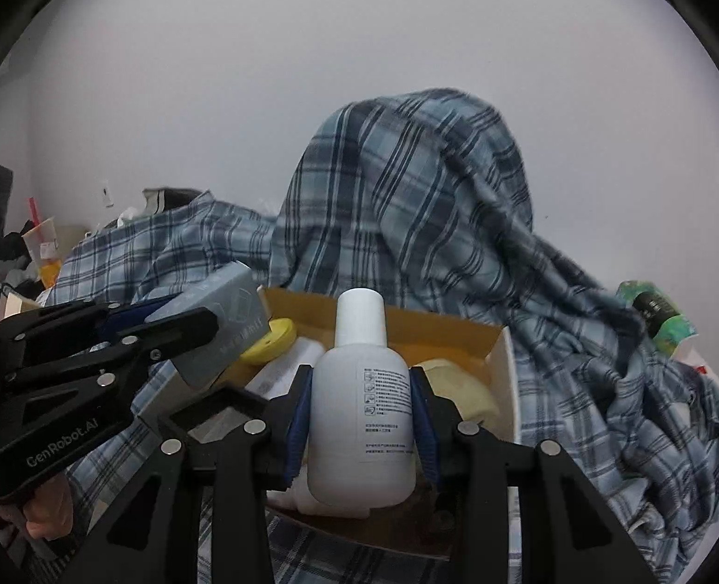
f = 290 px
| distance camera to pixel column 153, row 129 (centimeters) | 43.1 |
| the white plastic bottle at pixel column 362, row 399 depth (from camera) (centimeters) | 8.8 |
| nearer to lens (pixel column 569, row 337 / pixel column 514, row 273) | pixel column 569, row 337 |
